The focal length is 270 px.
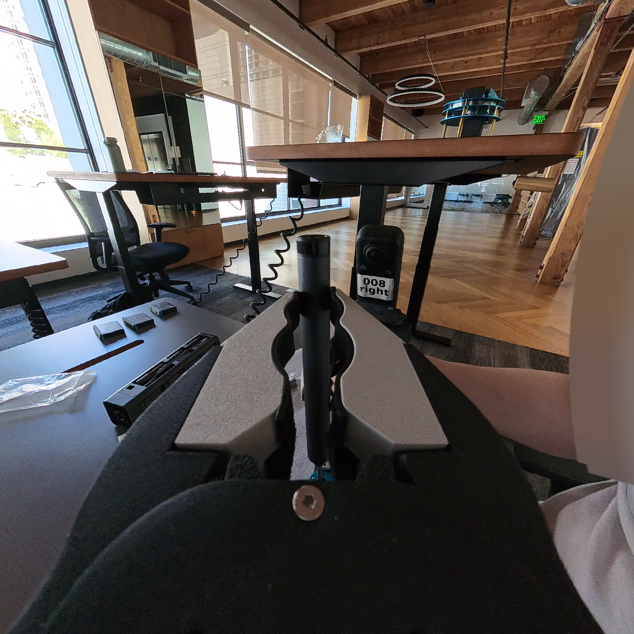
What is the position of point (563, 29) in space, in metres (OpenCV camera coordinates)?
(4.020, -4.693, 4.343)

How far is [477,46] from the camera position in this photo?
4.852 meters

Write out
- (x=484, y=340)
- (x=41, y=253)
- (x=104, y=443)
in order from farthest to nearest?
(x=484, y=340) > (x=41, y=253) > (x=104, y=443)

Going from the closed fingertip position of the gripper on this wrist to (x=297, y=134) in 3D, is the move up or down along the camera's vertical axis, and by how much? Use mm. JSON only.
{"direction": "up", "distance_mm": 3408}

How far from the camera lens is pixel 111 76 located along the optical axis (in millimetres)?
2237

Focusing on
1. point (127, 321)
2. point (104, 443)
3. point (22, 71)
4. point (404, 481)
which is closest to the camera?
point (404, 481)

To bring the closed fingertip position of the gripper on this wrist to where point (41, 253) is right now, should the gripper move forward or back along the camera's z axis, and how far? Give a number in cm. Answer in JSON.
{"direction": "forward", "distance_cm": 95.6}

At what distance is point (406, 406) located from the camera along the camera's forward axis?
7.2 cm

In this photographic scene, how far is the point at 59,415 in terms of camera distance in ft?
1.111

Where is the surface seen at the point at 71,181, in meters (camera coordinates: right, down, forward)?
(-1.215, -0.669, 1.317)

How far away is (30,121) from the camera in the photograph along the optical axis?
2364 mm

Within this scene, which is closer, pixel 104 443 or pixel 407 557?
pixel 407 557

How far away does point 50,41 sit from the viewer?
231.3cm

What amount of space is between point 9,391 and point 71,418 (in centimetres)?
11.0

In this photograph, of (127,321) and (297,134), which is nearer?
(127,321)

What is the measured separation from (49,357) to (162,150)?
3122 millimetres

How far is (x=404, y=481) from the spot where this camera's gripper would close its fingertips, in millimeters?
108

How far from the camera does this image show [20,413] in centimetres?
33.9

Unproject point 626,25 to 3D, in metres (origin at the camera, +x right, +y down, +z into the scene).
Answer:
(4.416, -4.157, 3.795)

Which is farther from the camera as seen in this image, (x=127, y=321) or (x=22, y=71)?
(x=22, y=71)

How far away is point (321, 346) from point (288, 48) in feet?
19.230

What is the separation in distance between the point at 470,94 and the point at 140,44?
3.194 m

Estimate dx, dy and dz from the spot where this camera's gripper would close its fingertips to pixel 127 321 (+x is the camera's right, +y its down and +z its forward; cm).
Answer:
(-38.9, 2.4, 39.3)

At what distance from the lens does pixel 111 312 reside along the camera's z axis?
5.340ft

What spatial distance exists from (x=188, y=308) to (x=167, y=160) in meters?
3.010

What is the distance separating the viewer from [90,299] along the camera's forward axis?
7.619ft

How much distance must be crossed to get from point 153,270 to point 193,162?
175.8cm
